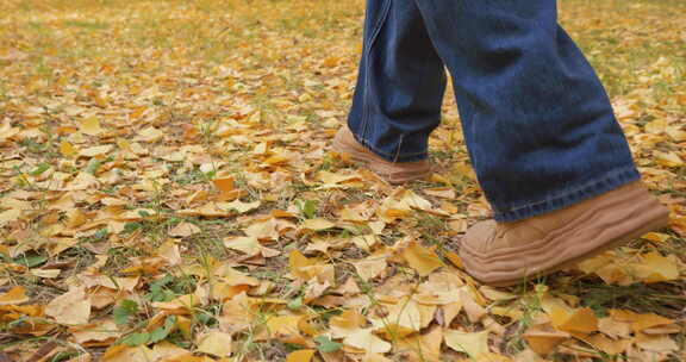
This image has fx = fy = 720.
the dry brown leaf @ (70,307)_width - 63 millimetres
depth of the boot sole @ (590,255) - 940 millimetres
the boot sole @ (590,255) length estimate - 247 millimetres
